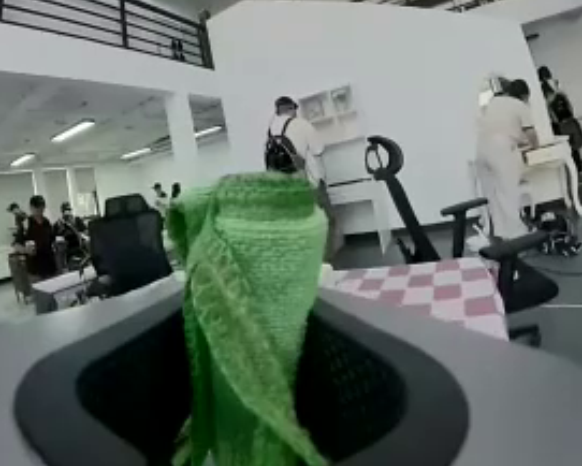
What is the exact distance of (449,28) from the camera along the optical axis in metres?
2.937

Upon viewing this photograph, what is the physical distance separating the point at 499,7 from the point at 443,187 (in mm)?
2966

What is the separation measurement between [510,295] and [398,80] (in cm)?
292.2

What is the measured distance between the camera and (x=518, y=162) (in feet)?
8.416

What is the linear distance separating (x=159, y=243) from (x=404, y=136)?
9.060ft

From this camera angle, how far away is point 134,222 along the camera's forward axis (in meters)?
2.271

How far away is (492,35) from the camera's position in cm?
279.7

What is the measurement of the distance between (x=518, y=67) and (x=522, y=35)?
0.370m

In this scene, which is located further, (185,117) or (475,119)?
(185,117)

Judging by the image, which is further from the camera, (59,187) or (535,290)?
(59,187)

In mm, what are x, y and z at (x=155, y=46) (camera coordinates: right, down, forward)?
(-1787, -2389, 3503)

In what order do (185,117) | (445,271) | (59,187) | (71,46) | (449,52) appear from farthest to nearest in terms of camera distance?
(59,187)
(185,117)
(449,52)
(71,46)
(445,271)

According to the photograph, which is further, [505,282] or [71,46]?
[71,46]

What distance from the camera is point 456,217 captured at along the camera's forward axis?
1.588m

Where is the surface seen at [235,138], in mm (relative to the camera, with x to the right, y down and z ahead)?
(-775, -1296, 4317)

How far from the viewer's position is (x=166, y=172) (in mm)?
6655

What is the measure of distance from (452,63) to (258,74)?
2428mm

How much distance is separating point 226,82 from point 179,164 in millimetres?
1440

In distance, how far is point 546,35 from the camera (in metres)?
3.825

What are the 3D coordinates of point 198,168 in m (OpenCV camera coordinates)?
(-1.145, -0.768, 3.850)

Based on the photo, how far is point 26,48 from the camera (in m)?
1.931

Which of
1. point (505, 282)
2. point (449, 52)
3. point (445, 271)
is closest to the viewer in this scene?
point (445, 271)

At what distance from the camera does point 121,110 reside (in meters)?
4.295
